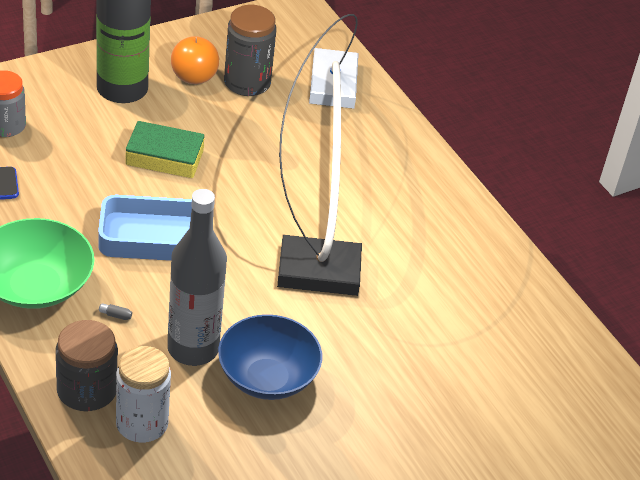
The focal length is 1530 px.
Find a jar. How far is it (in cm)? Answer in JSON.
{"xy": [143, 394], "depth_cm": 201.2}
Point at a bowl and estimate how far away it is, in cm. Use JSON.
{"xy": [270, 356], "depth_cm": 221.8}
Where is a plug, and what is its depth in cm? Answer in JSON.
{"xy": [115, 311], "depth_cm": 223.4}
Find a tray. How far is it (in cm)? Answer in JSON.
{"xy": [142, 226], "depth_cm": 238.1}
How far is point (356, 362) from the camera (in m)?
2.23
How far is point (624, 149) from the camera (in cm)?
340.9
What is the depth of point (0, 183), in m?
2.41
